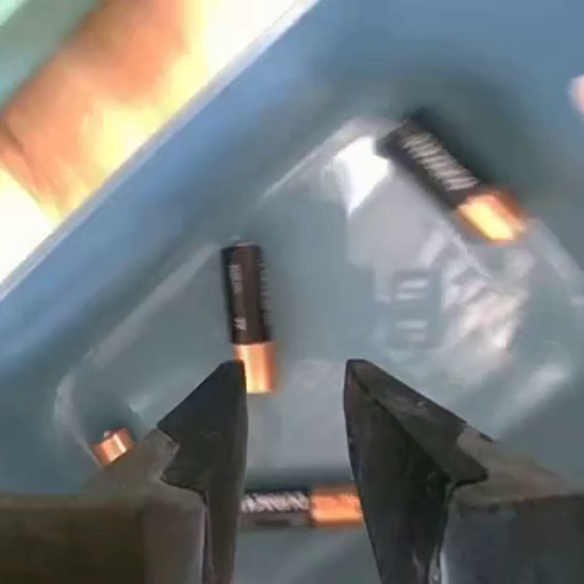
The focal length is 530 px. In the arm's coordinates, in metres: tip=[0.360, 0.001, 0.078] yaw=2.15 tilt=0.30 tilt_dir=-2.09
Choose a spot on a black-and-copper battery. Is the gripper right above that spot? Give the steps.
Black-and-copper battery: pixel (242, 257)
Going straight down, the gripper lands at: (302, 330)
Error right in the image ≈ -0.019 m
Error up in the image ≈ 0.026 m
Image right, in the arm's axes = (cos(yaw), sin(yaw)) = (cos(2.15), sin(2.15)) = (-0.547, 0.837)
Image up, in the arm's axes = (-sin(yaw), cos(yaw)) = (-0.837, -0.547)
Move = error right × image right + error up × image up = -0.019 × (-0.547, 0.837) + 0.026 × (-0.837, -0.547) = (-0.011, -0.030) m
Target = tip + move = (0.360, 0.001) + (-0.011, -0.030) = (0.349, -0.029) m
Length of the move = √((-0.011)² + (-0.030)²) = 0.032 m
Lined up (within 0.02 m)? 0.032 ≥ 0.02, so no
